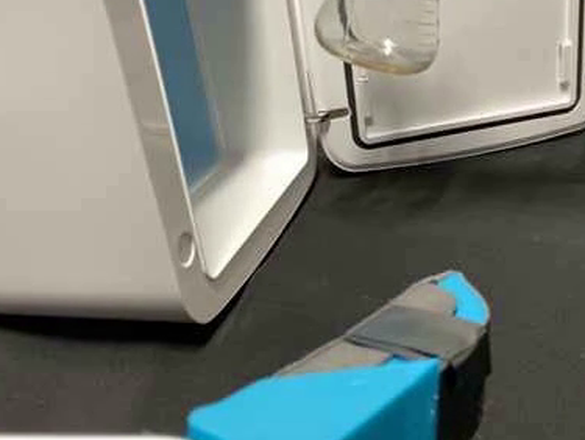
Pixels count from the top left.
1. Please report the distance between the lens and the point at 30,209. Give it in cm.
36.2cm
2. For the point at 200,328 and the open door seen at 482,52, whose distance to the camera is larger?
the open door seen at 482,52
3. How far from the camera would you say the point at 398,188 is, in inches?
21.7in
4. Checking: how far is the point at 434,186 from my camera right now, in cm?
54.4cm
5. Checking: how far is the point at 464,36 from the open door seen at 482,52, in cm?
2.2cm
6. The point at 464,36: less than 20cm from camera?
nope
